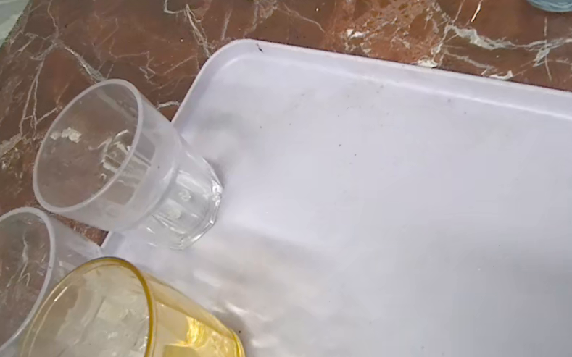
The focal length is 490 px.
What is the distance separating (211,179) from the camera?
1.161 ft

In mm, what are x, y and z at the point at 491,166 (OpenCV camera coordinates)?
(117, -6, 269)

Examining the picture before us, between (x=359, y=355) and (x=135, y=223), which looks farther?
(x=135, y=223)

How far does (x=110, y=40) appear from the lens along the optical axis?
0.531 meters

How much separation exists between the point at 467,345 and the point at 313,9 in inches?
10.73

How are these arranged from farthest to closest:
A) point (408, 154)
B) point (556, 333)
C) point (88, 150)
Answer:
point (88, 150) > point (408, 154) > point (556, 333)

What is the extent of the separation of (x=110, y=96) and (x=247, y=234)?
11.8 centimetres

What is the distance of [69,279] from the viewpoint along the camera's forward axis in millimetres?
262

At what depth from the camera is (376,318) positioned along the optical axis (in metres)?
0.265

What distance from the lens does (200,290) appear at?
335 mm

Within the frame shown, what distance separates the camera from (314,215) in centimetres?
31.4

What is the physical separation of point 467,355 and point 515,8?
20.9 cm

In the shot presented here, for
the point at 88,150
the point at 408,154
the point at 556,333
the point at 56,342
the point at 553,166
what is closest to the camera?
the point at 556,333

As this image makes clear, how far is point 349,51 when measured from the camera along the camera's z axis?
1.191 ft

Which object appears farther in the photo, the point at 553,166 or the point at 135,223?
the point at 135,223

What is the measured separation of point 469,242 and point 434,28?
0.492 feet

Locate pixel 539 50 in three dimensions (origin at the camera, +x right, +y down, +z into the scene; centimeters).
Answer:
(15.6, -7.3, 28.7)

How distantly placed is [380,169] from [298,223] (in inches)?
2.44

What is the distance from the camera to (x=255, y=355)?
293 millimetres

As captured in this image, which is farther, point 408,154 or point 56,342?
point 408,154

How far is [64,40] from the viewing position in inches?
22.67

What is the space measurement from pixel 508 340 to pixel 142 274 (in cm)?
17.8

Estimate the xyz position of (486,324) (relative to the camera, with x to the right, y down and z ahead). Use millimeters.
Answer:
(102, 69, 236)
